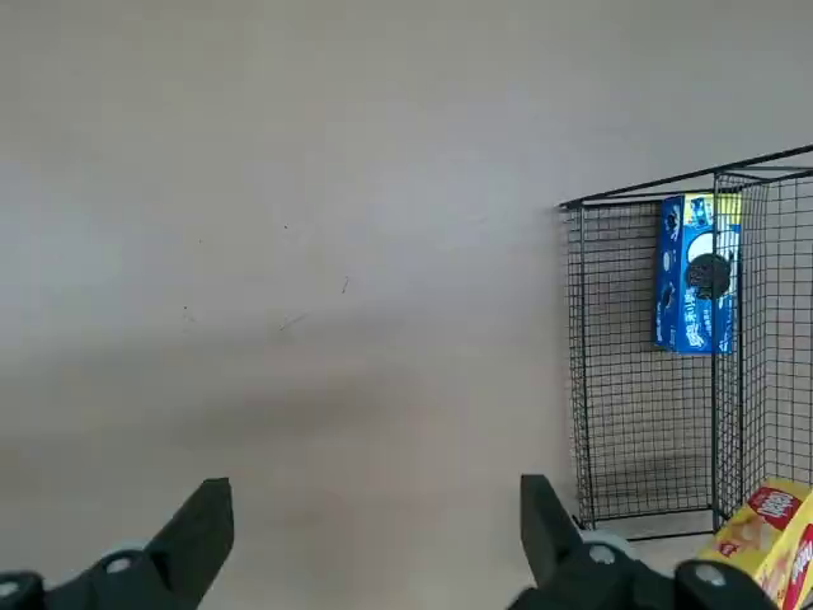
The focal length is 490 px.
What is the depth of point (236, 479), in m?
0.61
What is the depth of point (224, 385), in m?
0.59
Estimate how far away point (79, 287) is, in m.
0.58
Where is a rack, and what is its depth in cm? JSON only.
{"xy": [643, 488], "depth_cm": 61.4}
